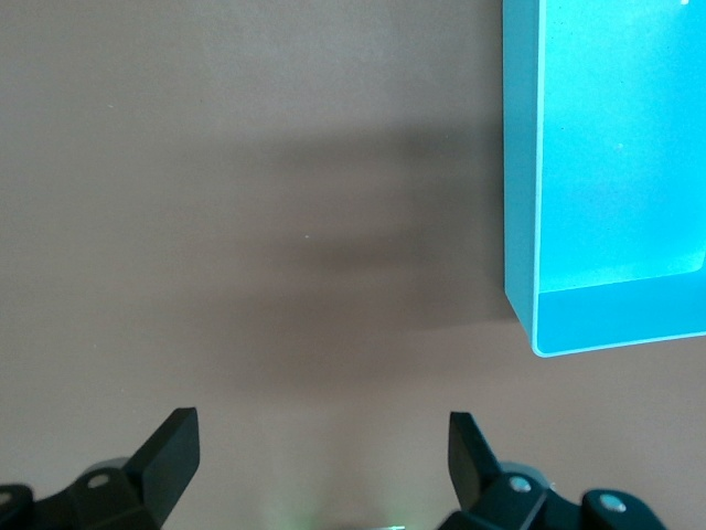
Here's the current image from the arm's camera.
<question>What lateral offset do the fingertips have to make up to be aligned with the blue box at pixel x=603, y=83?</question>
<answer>The side-to-side move that centers the gripper on the blue box is 242 millimetres to the right.</answer>
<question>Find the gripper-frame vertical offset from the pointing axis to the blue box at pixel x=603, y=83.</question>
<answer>For the arm to point straight at the blue box at pixel x=603, y=83, its up/down shift in the end effector's frame is 201 millimetres up.</answer>
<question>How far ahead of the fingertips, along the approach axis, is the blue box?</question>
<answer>For the fingertips to be even with the blue box, the arm must advance 249 millimetres.</answer>
